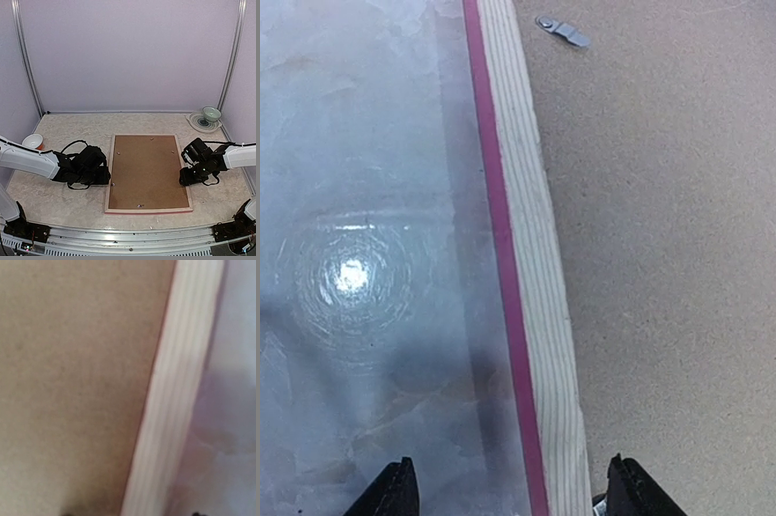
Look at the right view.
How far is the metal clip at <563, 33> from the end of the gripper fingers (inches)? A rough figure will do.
Distance is 6 in.

